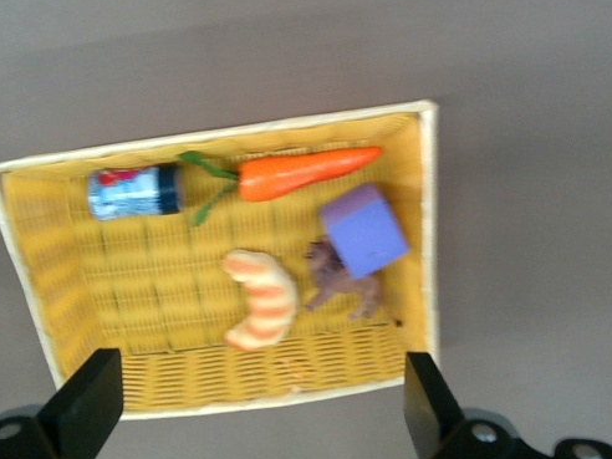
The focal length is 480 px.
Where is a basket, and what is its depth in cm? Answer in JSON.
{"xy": [138, 285], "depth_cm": 51.6}
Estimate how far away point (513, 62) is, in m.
0.475
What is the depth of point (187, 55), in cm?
45.4
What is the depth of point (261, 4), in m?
0.445
